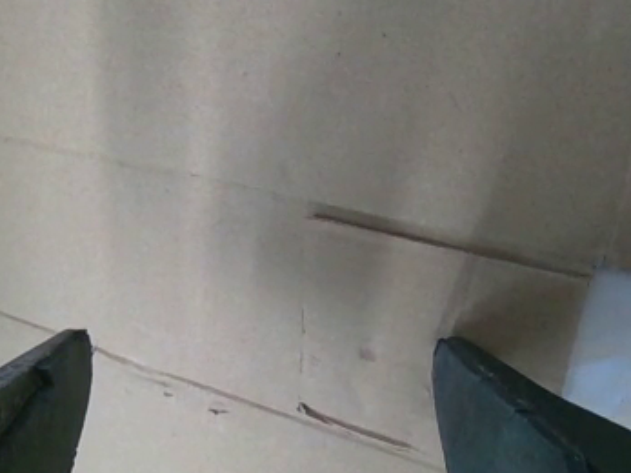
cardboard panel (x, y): (x=237, y=184)
